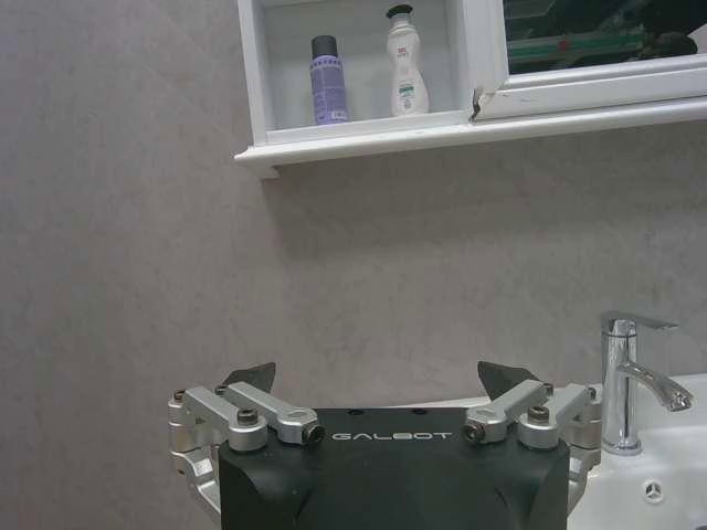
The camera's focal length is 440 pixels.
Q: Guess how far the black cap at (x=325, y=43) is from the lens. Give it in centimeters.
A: 55.0 cm
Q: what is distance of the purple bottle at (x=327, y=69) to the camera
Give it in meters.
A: 0.561 m
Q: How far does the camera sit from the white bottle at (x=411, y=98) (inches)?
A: 22.1 in
